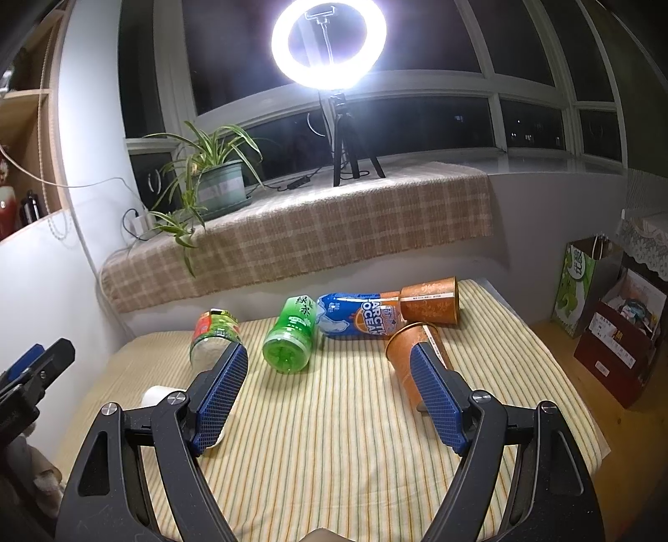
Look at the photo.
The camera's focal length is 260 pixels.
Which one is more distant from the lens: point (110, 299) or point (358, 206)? point (110, 299)
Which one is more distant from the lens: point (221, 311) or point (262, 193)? point (262, 193)
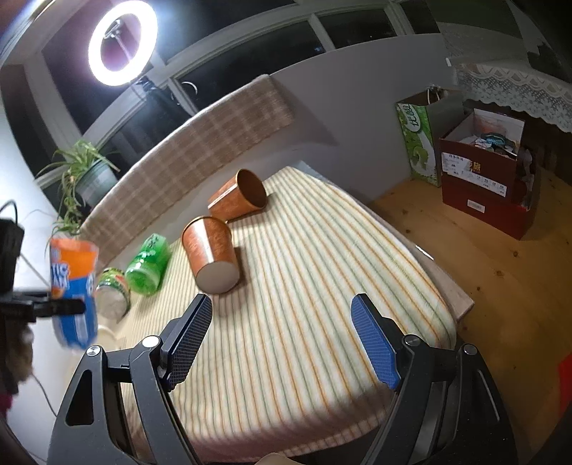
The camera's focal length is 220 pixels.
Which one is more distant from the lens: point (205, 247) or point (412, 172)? point (412, 172)
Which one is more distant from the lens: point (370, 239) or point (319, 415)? point (370, 239)
